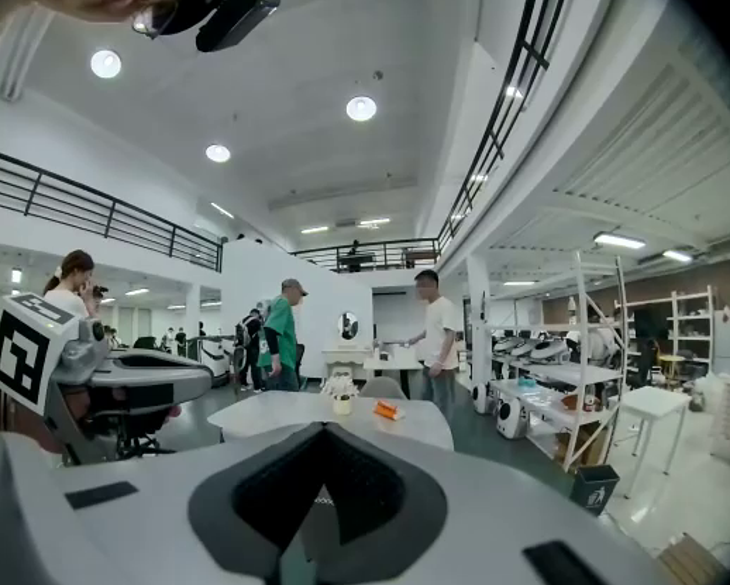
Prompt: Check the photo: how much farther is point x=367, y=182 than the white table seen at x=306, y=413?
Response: 5.70 meters

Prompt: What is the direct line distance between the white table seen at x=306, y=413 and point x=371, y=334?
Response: 3.37 meters

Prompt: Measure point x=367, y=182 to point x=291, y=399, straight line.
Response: 6.98 meters

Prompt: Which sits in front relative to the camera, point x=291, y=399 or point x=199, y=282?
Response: Point x=291, y=399

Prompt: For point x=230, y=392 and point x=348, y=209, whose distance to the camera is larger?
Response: Point x=348, y=209

